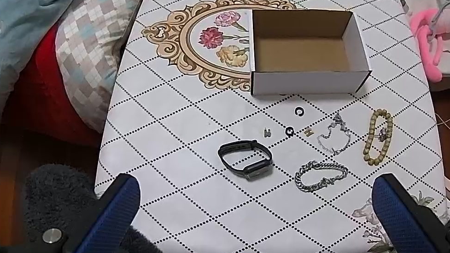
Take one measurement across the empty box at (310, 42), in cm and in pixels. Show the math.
Physical span ≈ 14.1 cm
Edges: (310, 9), (310, 94)
Apparent span = 94 − 9 = 85 px
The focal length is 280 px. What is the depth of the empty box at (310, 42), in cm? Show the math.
Depth = focal length × physical span / apparent span = 280 × 14.1 / 85 = 46.4 cm
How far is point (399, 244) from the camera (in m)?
0.082
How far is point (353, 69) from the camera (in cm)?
45.2
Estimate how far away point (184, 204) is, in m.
0.365
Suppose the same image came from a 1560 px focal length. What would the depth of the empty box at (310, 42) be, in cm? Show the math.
Depth = focal length × physical span / apparent span = 1560 × 14.1 / 85 = 258.8 cm
